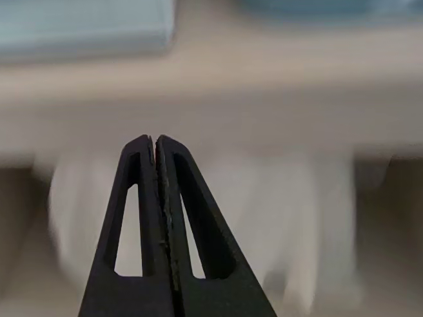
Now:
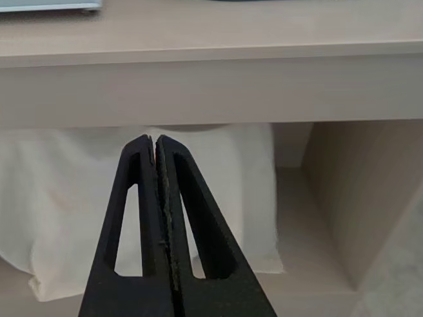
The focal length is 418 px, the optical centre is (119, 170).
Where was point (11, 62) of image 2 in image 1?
[87, 95]
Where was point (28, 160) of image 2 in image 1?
[99, 181]
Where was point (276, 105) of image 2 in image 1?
[357, 134]
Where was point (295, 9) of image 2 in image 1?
[379, 31]
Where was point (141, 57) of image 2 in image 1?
[214, 88]
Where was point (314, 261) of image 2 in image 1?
[399, 290]
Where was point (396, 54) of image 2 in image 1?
out of view
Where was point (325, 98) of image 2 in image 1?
[414, 126]
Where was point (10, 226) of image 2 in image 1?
[81, 243]
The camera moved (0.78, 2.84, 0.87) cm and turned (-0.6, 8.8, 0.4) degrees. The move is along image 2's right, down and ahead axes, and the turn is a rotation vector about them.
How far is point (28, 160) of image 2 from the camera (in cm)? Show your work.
Match in image 1: (99, 181)
Lens distortion: small
Corrected for the turn = (99, 181) rotated by (0.6, -8.8, -0.4) degrees = (34, 177)
Disparity in y = 177 − 160 = 17 px
Pixels from centre = 177 − 170 = 7 px
Depth = (focal length × move down − pixels from centre × move ahead) / disparity = (418 × 2.84 − 7 × 0.87) / 17 = (1187.12 − 6.09) / 17 = 1181.03 / 17 = 69.5 cm
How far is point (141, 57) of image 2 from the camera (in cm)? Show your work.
Match in image 1: (214, 88)
Lens distortion: small
Corrected for the turn = (214, 88) rotated by (0.6, -8.8, -0.4) degrees = (148, 85)
Disparity in y = 85 − 57 = 28 px
Pixels from centre = 85 − 170 = -85 px
Depth = (focal length × move down − pixels from centre × move ahead) / disparity = (418 × 2.84 − (-85) × 0.87) / 28 = (1187.12 − (-73.95)) / 28 = 1261.07 / 28 = 45.0 cm
